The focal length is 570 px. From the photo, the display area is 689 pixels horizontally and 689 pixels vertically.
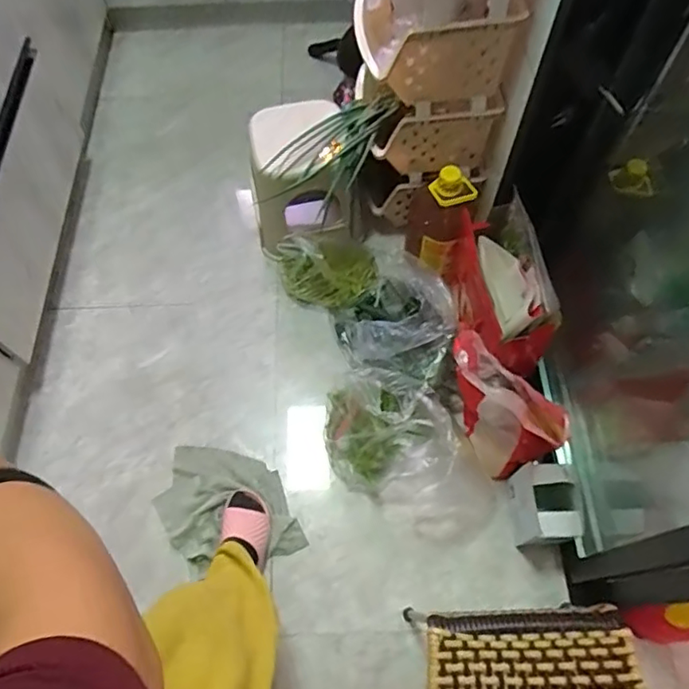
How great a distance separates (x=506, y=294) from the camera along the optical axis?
1.202 metres

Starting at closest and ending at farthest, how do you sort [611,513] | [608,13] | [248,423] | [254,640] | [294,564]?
[254,640] → [608,13] → [611,513] → [294,564] → [248,423]

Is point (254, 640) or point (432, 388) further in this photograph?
point (432, 388)

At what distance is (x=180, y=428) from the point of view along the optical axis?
1362 mm

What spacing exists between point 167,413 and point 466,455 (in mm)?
723

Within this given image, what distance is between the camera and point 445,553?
1233mm

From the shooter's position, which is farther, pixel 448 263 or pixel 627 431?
pixel 448 263

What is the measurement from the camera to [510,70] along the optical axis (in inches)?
46.86

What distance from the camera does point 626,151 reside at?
125.5cm

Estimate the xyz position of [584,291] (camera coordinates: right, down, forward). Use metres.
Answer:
(0.549, -0.122, 1.310)

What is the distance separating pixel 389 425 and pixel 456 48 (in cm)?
76.8

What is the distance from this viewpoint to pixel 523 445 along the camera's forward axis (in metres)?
1.201

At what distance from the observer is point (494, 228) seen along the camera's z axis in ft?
4.271

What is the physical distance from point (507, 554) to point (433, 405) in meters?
0.347

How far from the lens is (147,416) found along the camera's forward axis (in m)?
1.401

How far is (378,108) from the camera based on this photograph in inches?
54.95

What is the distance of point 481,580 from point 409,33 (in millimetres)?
1126

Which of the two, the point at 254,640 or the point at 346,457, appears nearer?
the point at 254,640

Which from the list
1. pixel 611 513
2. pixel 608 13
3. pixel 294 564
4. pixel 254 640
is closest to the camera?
pixel 254 640

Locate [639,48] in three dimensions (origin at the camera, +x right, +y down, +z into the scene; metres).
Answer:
(0.480, -0.483, 0.928)

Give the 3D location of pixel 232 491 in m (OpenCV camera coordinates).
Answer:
(-0.246, 0.325, 1.265)

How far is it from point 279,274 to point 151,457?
22.17 inches

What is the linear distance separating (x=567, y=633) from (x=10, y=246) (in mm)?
1371
